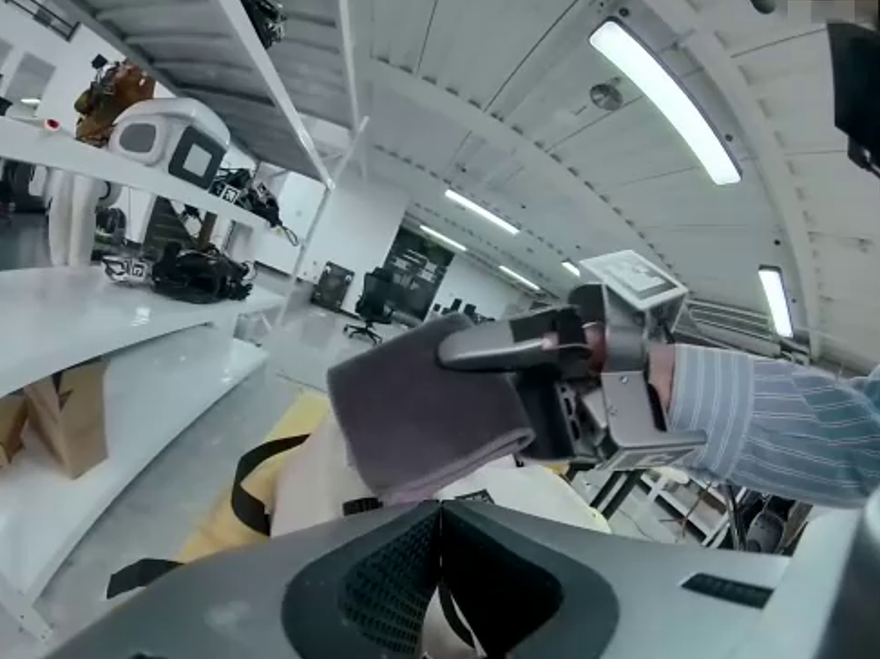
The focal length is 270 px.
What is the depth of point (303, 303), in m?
4.47
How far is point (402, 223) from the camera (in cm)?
492.9
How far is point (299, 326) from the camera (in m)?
3.36
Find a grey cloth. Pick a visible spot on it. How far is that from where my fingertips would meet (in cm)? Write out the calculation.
Where the fingertips would meet: at (453, 495), depth: about 11.0 cm
Grey cloth: at (419, 426), depth: about 19.5 cm
Ahead = object depth - fingertip depth = 19.5 - 11.0 = 8.5 cm
Right of the fingertips: about -1.9 cm
Down from the fingertips: about -1.2 cm
Total distance = sqrt(ahead^2 + right^2 + down^2) = sqrt(8.5^2 + (-1.9)^2 + (-1.2)^2) = 8.8 cm
